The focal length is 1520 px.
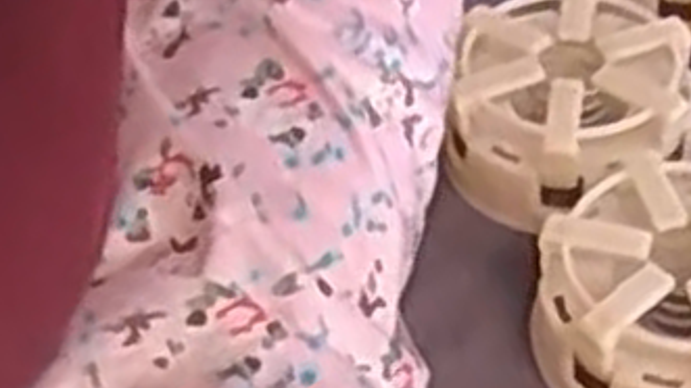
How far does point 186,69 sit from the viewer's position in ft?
1.064

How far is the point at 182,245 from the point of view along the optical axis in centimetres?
29.9

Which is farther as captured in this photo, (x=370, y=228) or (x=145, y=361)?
(x=370, y=228)

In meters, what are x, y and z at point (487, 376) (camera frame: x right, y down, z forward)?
(0.033, 0.042, 0.353)

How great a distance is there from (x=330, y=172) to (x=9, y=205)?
0.308 feet

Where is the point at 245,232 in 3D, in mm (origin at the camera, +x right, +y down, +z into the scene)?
(-20, 8, 297)

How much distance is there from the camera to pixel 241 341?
28.4 cm

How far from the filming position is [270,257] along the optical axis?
29.7 cm

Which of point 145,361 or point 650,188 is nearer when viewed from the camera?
point 145,361

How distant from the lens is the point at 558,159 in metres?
0.372

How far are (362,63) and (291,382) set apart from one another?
8.5 cm

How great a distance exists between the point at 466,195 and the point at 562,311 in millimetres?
59

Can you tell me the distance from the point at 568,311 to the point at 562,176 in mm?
45

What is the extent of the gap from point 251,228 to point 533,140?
105mm

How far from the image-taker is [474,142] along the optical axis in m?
0.386

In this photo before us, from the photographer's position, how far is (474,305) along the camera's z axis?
1.215 ft

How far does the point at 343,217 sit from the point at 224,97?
0.036 m

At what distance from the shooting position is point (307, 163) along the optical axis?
0.320m

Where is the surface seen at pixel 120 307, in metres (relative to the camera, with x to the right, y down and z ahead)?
(-0.042, 0.021, 0.283)

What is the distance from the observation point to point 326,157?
323 mm
